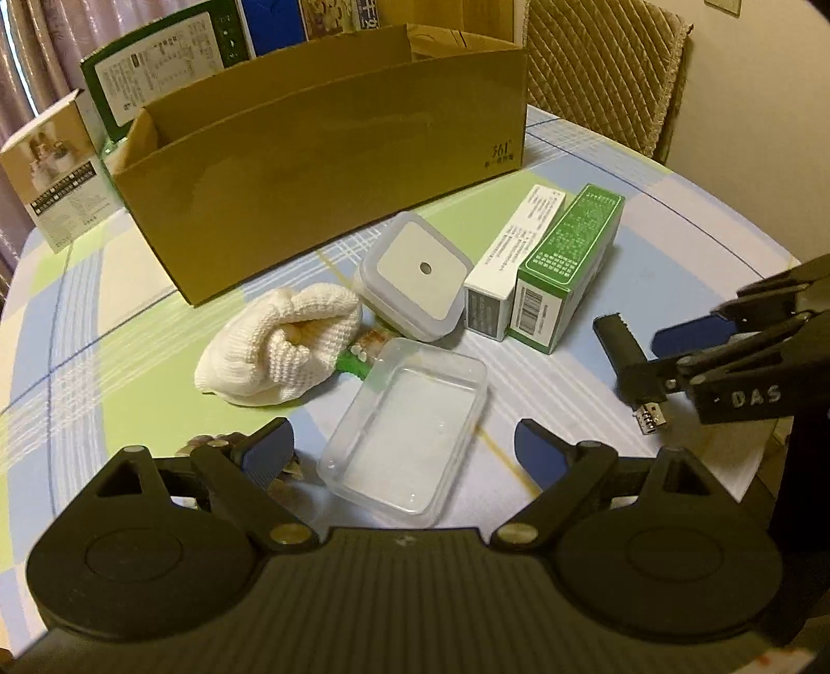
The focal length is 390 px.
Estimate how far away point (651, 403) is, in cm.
18.0
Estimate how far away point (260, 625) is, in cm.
3.8
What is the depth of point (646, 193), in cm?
32.4
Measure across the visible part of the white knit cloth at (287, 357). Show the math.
Physical span ≈ 5.7 cm
Endpoints: (252, 301), (308, 390)
Apparent span = sqrt((308 - 252)^2 + (390 - 301)^2) = 105 px
